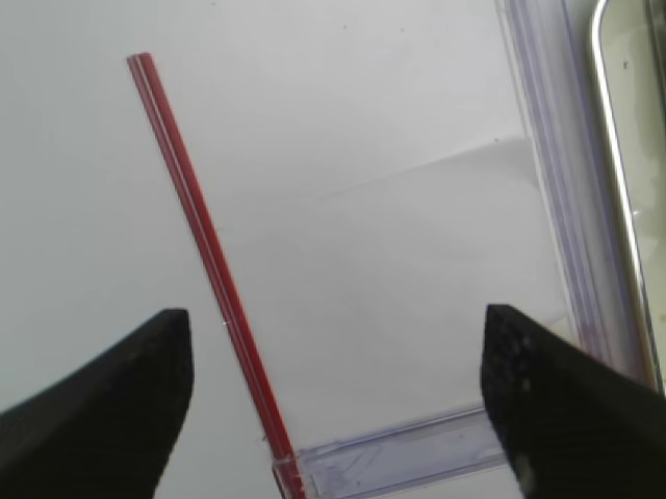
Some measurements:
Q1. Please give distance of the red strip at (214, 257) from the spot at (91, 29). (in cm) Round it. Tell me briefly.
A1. Going straight from the red strip at (214, 257) to the spot at (91, 29) covers 12 cm.

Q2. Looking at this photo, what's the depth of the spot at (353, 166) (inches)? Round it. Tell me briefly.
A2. The camera is separated from the spot at (353, 166) by 9 in.

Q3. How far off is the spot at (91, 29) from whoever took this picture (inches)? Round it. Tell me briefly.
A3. The spot at (91, 29) sits 9 in from the camera.

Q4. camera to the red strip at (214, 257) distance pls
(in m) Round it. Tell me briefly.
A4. Relative to the camera, the red strip at (214, 257) sits at a depth of 0.25 m.

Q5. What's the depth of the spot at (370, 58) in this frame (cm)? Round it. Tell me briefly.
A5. The spot at (370, 58) is at a depth of 23 cm.

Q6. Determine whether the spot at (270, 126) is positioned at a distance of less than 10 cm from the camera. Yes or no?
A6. no

